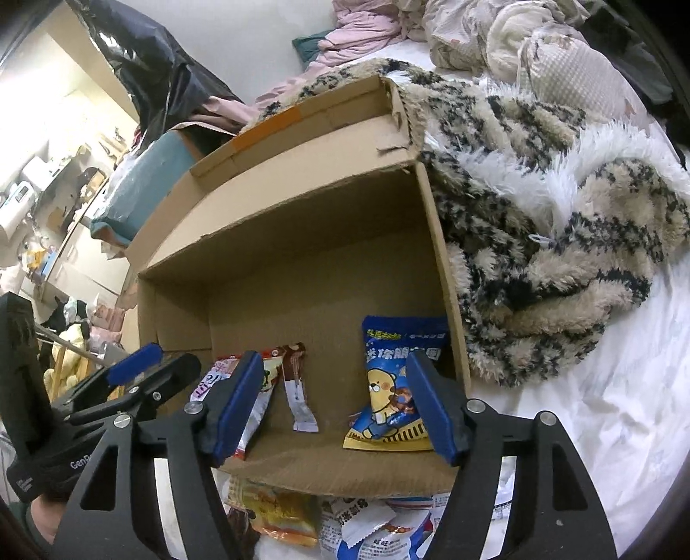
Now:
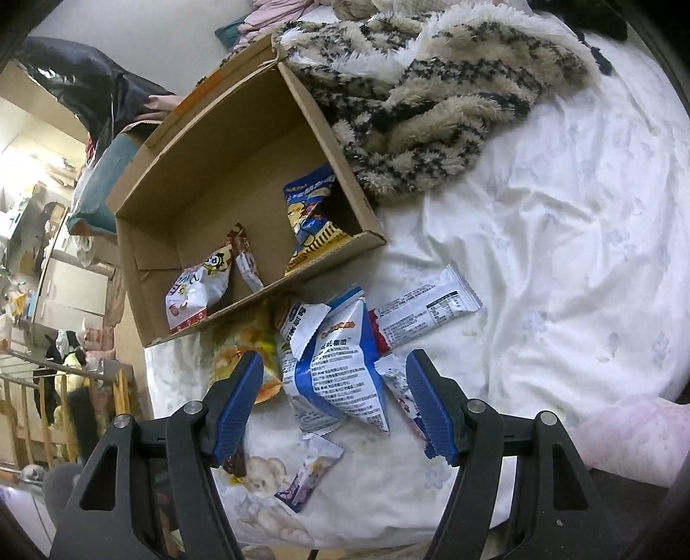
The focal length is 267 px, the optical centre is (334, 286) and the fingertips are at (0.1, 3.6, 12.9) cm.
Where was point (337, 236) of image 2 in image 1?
[423, 437]
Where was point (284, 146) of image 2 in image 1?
[374, 256]
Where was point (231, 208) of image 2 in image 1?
[290, 311]
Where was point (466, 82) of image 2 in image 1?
[609, 250]
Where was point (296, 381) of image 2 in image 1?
[338, 554]
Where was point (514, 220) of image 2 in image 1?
[592, 436]
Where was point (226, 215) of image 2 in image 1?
[282, 316]
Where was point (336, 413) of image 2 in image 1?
out of view
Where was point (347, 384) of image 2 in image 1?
out of view
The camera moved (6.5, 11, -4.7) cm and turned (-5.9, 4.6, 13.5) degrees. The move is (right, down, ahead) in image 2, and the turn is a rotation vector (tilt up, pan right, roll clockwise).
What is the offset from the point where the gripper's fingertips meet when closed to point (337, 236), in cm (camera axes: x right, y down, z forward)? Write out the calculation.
Same point in image 1: (423, 437)
Lens distortion: too large to triangulate
Depth ≈ 21.1 cm
Right of the camera = (x − centre x) × depth / focal length = (337 − 334) × 21.1 / 267 = 0.2 cm
Down from the camera = (y − centre y) × depth / focal length = (236 − 286) × 21.1 / 267 = -4.0 cm
Offset = (right, down, depth) − fingertips = (0.2, -4.0, 21.1) − (0.1, 3.6, 12.9) = (0.1, -7.6, 8.2) cm
If I closed now, would that point be between the fingertips? no
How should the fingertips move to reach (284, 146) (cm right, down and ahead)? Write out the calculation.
Same point in image 1: (374, 256)
Lens distortion: too large to triangulate
Depth ≈ 27.9 cm
Right of the camera ≈ -5.9 cm
Down from the camera ≈ -16.5 cm
Offset = (right, down, depth) − fingertips = (-5.9, -16.5, 27.9) − (0.1, 3.6, 12.9) = (-6.0, -20.1, 15.0) cm
If I closed now, would that point be between the fingertips? no
